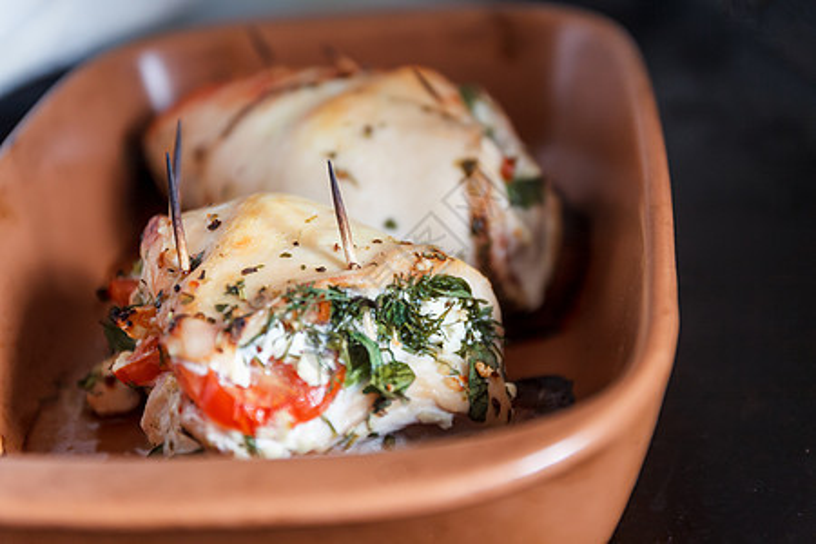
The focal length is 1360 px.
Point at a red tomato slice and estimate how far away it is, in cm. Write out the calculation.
Pixel: (258, 396)
Opposite edges: (189, 396), (336, 396)
Apparent size = 336 - 189 = 147 px
Physical size ~ 3.0 cm
Distance = focal length * physical size / apparent size = 1360 * 3.0 / 147 = 27.8 cm
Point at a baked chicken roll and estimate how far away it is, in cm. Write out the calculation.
Pixel: (378, 162)
Opposite edges: (178, 104), (559, 216)
Apparent size = sqrt((559 - 178)**2 + (216 - 104)**2) = 397 px
Physical size ~ 10.7 cm
Distance = focal length * physical size / apparent size = 1360 * 10.7 / 397 = 36.7 cm
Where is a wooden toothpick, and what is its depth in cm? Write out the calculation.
Pixel: (176, 202)
Opposite edges: (178, 120), (184, 271)
Apparent size = sqrt((184 - 178)**2 + (271 - 120)**2) = 151 px
Physical size ~ 3.6 cm
Distance = focal length * physical size / apparent size = 1360 * 3.6 / 151 = 32.4 cm
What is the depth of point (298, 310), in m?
0.283
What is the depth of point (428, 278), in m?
0.300
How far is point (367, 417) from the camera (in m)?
0.291
